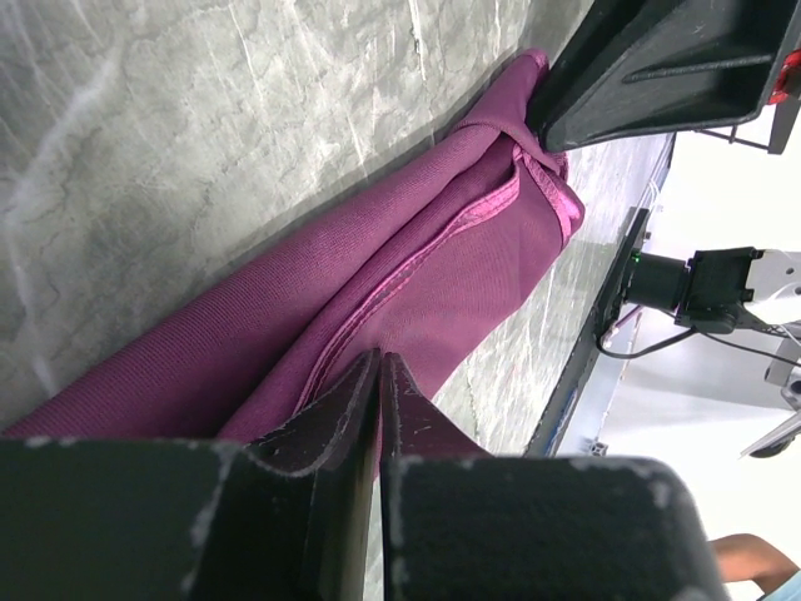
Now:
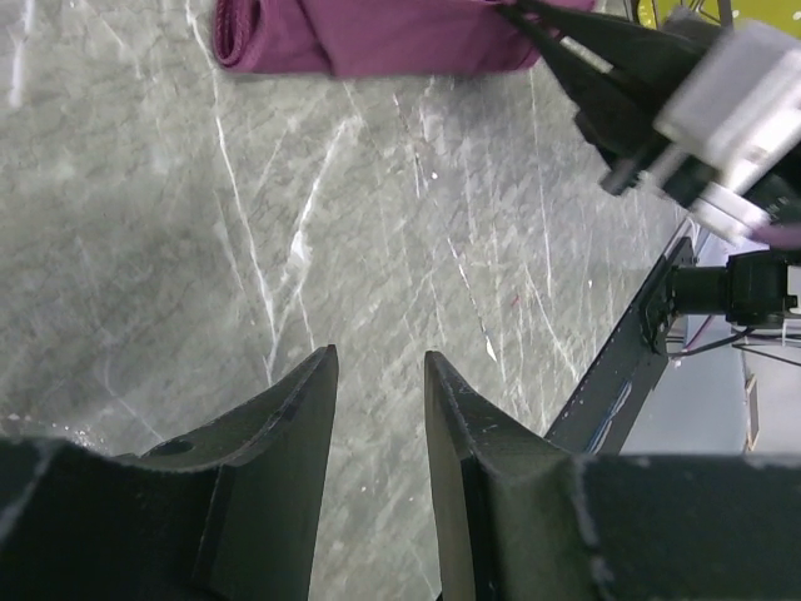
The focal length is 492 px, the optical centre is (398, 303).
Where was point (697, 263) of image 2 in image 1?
[643, 232]
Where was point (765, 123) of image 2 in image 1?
out of view
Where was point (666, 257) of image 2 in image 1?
[627, 237]
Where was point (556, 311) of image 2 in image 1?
[541, 356]
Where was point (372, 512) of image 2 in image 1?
out of view
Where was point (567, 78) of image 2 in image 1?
moved
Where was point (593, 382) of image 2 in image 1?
[551, 409]
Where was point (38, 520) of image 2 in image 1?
on the gripper
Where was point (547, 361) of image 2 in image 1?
[522, 418]
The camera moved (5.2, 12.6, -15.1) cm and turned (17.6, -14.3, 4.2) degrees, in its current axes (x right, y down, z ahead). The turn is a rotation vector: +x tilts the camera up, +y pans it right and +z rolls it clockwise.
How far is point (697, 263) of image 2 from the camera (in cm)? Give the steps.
In image 1: (643, 232)
Lens distortion: small
Corrected for the turn = (643, 232) rotated by (-17.6, 14.3, -4.2) degrees = (820, 360)
Shift in x = 820 - 697 = 123 px
Pixels from centre = 820 - 398 = 422 px
Depth = (focal length * move right - pixels from centre * move ahead) / shift = (492 * 5.2 - 422 * (-15.1)) / 123 = (2558.4 - (-6372.2)) / 123 = 8930.6 / 123 = 72.6 cm
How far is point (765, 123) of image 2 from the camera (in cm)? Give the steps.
In image 1: out of view, so can't triangulate
Estimated depth: about 15.8 cm
